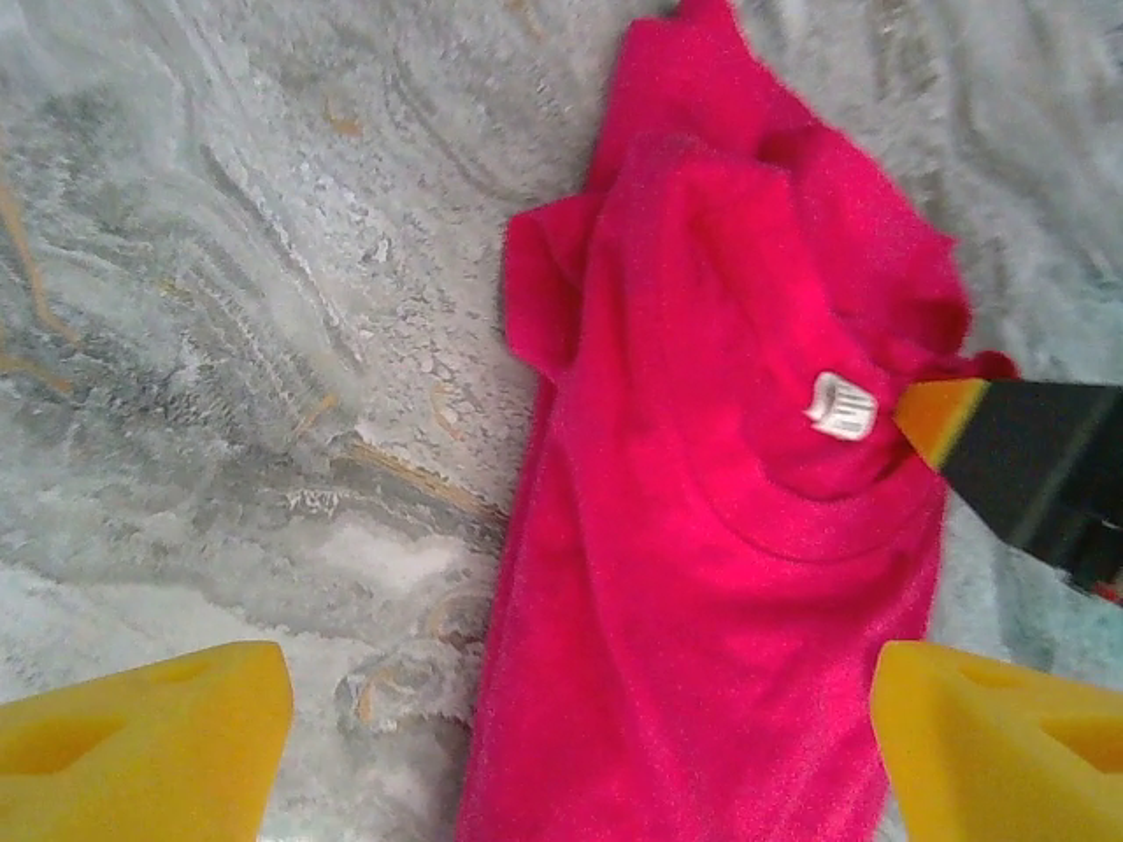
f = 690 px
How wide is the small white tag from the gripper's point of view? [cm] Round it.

2 cm

